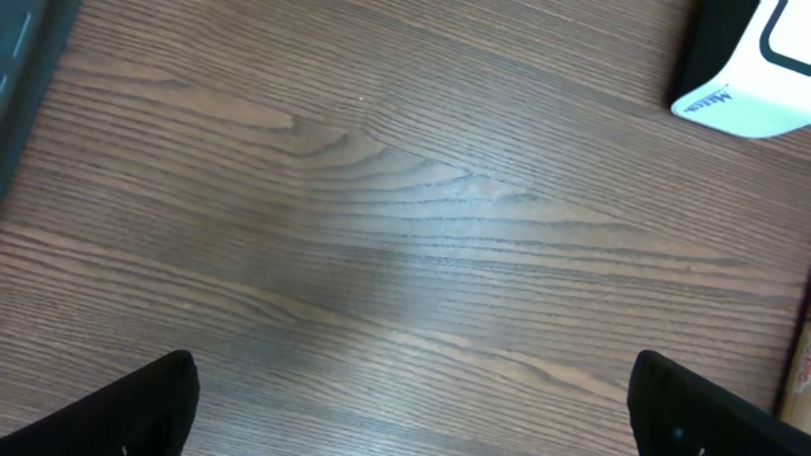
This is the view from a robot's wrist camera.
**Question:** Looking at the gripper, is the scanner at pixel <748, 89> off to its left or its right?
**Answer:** That's right.

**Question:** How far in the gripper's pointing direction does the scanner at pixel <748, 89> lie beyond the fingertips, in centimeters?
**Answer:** Something like 21.2 centimeters.

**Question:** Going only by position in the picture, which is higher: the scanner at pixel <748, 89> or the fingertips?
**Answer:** The scanner at pixel <748, 89> is higher in the picture.

